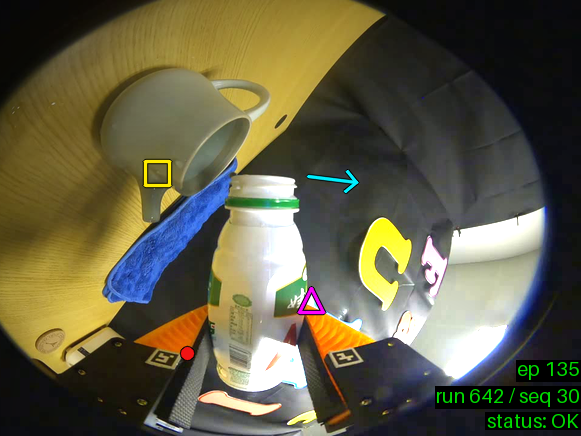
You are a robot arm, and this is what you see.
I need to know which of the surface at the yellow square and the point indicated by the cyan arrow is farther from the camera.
the point indicated by the cyan arrow
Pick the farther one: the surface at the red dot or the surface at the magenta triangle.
the surface at the magenta triangle
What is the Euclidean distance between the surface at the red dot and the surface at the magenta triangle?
~47.1 cm
